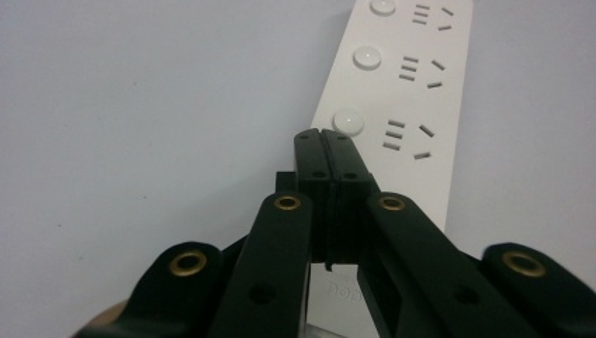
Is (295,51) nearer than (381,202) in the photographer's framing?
No

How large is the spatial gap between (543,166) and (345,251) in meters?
0.149

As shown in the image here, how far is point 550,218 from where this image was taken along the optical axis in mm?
154

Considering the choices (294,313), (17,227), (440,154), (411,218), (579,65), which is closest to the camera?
(294,313)

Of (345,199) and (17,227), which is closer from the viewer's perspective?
(345,199)

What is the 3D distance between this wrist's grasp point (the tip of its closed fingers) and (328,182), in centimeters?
2.9

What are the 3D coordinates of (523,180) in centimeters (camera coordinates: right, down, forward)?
(12.3, 0.7, 16.4)

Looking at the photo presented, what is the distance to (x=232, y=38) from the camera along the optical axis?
8.54 inches

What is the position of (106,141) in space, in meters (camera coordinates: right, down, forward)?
(-0.114, -0.016, 0.182)

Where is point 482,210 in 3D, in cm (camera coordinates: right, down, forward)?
(9.7, 2.2, 15.7)

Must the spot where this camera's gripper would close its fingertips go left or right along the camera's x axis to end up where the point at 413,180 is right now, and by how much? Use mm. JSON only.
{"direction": "right", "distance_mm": 39}

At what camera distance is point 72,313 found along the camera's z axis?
140 mm

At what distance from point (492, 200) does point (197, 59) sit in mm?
201

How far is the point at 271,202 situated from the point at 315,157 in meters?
0.025

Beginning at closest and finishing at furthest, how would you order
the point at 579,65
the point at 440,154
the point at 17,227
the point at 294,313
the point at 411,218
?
1. the point at 294,313
2. the point at 411,218
3. the point at 440,154
4. the point at 17,227
5. the point at 579,65

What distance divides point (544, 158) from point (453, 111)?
0.072 metres

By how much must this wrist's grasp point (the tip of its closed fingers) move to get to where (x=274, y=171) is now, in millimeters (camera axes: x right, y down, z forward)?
(-23, -5, 58)

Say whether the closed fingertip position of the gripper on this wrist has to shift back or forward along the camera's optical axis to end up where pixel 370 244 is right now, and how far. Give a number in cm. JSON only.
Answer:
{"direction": "back", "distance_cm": 3.7}

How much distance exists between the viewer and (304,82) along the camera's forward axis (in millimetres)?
197

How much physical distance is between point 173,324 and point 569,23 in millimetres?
299

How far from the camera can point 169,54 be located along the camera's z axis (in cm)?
21.2

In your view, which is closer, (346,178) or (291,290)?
(291,290)

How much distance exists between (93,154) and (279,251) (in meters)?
0.167

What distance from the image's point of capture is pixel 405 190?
0.398 ft

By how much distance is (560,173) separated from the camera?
0.165 m

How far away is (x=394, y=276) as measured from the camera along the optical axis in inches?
2.41

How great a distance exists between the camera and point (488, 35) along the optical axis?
0.694 feet
